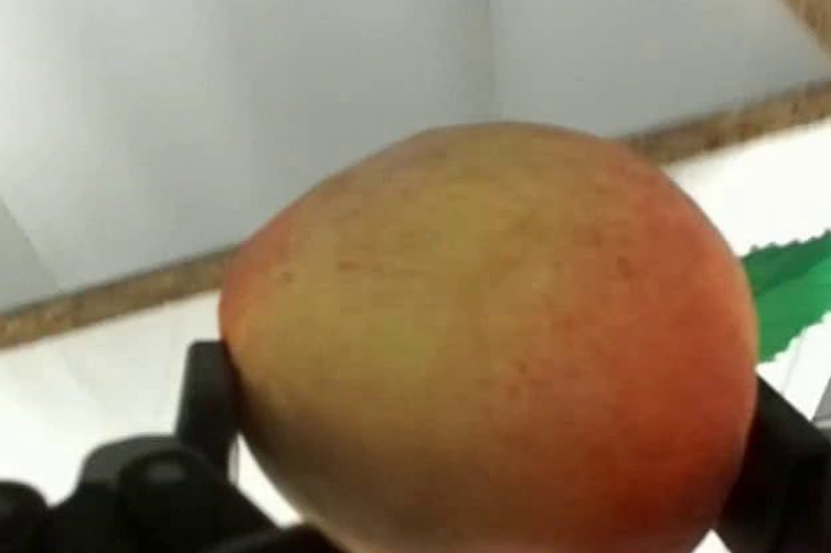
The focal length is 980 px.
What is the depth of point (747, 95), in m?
0.221
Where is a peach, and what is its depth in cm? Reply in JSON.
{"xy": [492, 367], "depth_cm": 12.7}
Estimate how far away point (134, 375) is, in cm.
21.6
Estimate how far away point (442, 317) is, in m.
0.129
